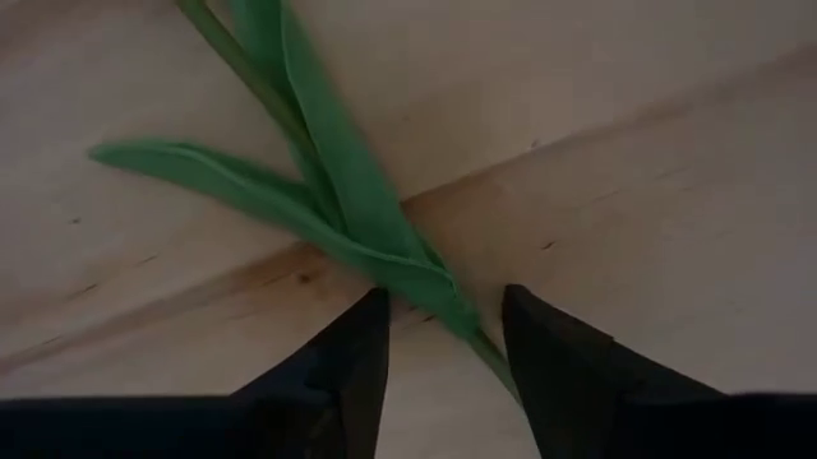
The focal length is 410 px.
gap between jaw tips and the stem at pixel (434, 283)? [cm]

0.9

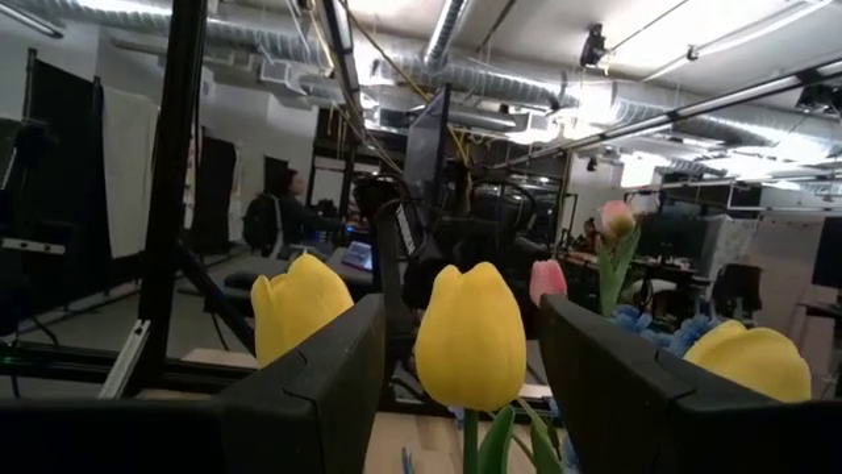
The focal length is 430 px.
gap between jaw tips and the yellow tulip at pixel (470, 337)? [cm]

2.3

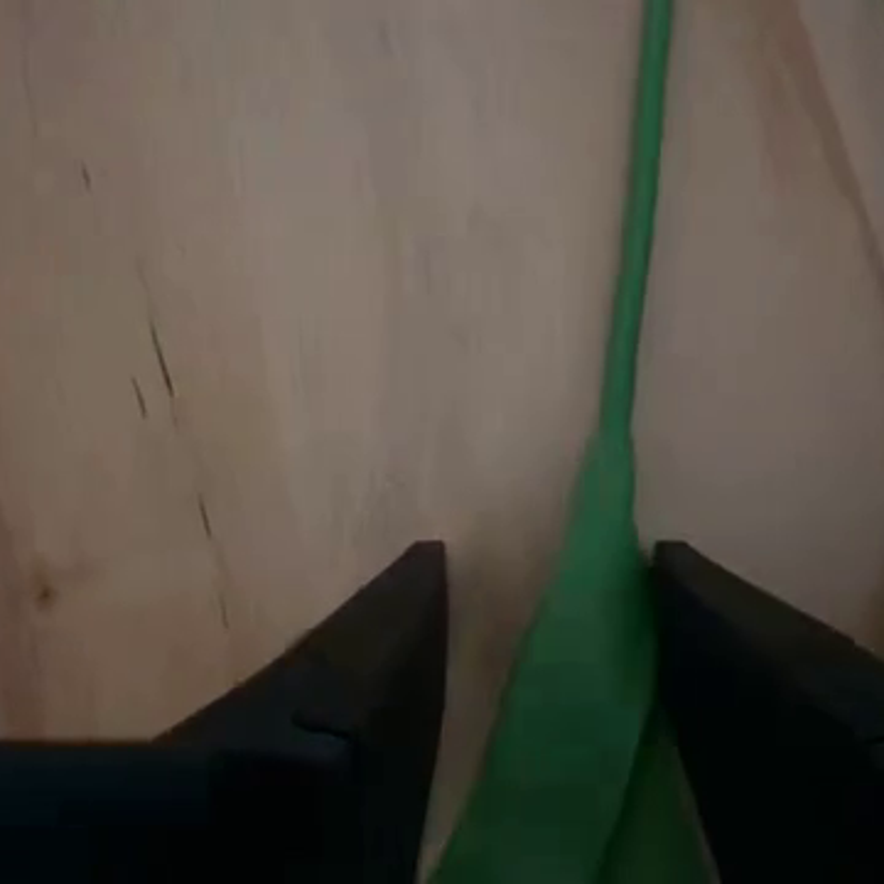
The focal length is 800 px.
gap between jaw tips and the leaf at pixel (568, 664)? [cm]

1.4

